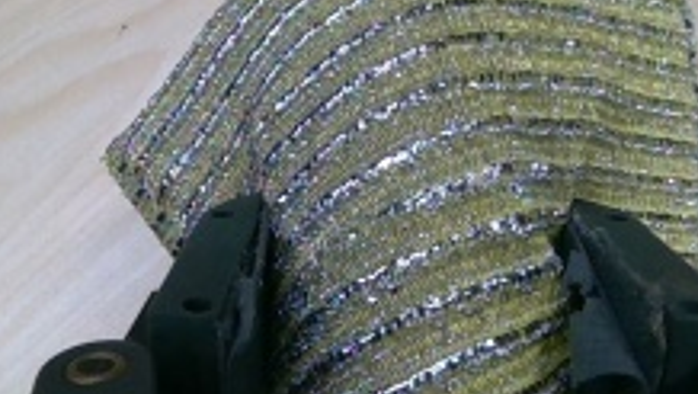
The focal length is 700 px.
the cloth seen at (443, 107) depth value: 0.092 m
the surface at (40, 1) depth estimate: 0.214 m
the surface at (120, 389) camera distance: 0.065 m
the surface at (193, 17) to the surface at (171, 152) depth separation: 0.079 m
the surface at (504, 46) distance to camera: 0.098 m
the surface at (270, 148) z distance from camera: 0.103 m
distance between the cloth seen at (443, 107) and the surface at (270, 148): 0.027 m
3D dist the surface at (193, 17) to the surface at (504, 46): 0.133 m
